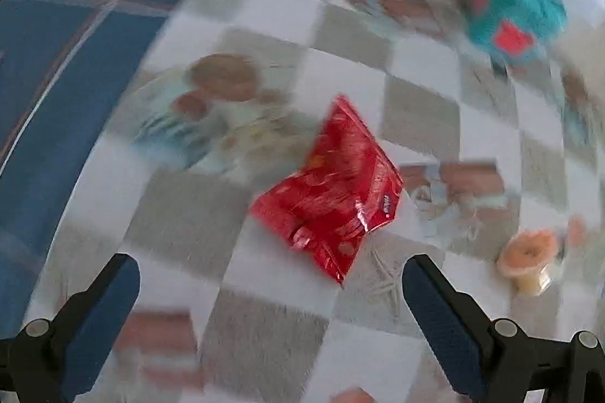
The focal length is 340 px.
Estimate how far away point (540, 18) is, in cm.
19.8
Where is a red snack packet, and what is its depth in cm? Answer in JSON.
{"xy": [328, 192], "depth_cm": 16.8}
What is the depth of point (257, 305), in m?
0.179
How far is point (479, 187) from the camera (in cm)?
21.2
